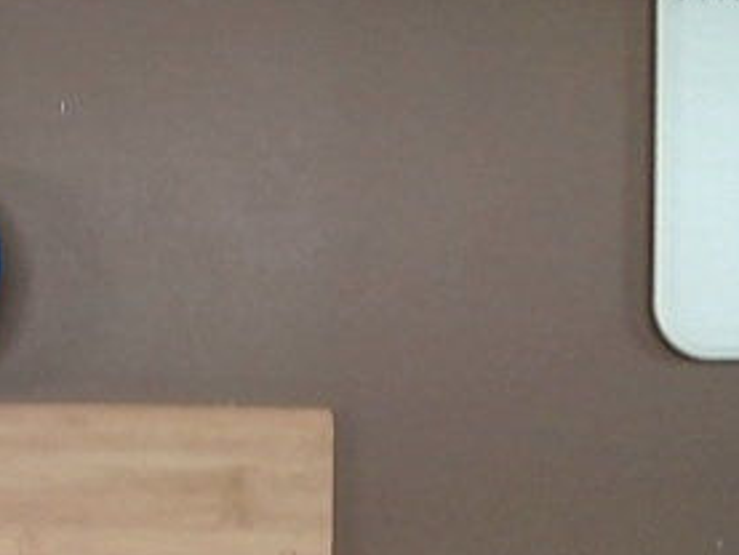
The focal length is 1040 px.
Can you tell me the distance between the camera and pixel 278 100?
63.8cm

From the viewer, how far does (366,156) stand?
0.644 meters

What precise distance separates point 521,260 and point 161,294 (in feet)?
0.717

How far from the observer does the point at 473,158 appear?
0.655 m

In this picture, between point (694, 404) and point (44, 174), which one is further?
point (694, 404)

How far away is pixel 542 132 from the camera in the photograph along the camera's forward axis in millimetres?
664

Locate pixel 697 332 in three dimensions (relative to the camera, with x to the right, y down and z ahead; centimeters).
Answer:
(19.6, 3.5, 66.5)

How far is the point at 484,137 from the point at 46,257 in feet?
0.897

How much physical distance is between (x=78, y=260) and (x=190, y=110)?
112mm

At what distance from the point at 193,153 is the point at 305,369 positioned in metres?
0.146

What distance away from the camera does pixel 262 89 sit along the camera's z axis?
63.7cm

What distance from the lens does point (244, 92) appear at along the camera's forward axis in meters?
0.634

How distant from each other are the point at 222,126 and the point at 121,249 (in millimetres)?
96

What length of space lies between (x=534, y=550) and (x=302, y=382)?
0.174 m

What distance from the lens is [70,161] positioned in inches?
24.10

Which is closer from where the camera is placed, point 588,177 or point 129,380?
point 129,380

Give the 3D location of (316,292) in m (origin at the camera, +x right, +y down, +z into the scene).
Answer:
(-0.033, 0.009, 0.630)

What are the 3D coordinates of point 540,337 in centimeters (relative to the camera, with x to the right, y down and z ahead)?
(10.1, 3.8, 65.0)

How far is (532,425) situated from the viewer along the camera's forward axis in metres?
0.644

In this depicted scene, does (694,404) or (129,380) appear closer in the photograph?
(129,380)

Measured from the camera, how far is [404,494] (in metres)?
0.626
